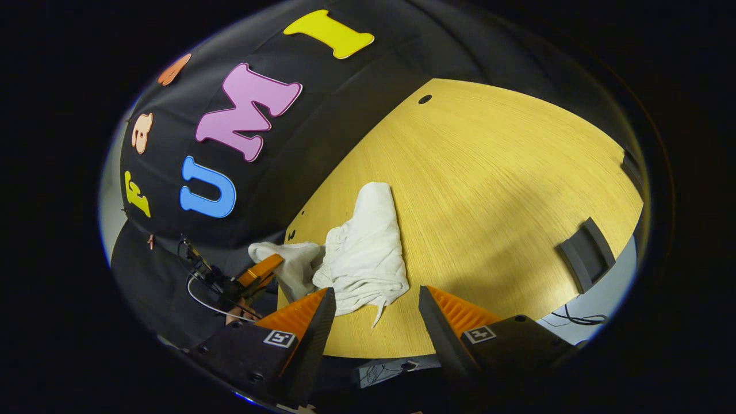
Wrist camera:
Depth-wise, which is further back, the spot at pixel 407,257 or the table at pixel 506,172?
The spot at pixel 407,257.

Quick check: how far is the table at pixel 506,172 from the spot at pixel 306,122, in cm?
60.3 cm.

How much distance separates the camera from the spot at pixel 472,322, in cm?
7.6 cm.

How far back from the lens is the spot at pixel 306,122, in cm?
53.9 cm.

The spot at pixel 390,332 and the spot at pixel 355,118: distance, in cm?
69.4 cm.

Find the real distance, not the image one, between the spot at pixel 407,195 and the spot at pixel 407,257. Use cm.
13.8 cm.

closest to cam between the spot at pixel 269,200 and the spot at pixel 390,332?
The spot at pixel 390,332.

